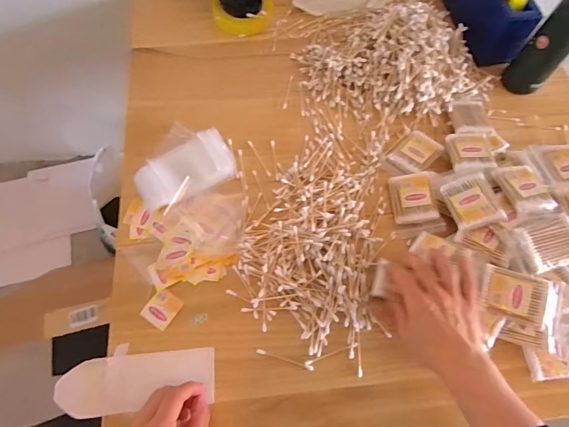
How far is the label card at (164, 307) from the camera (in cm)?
49.6
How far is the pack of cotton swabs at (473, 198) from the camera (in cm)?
51.4
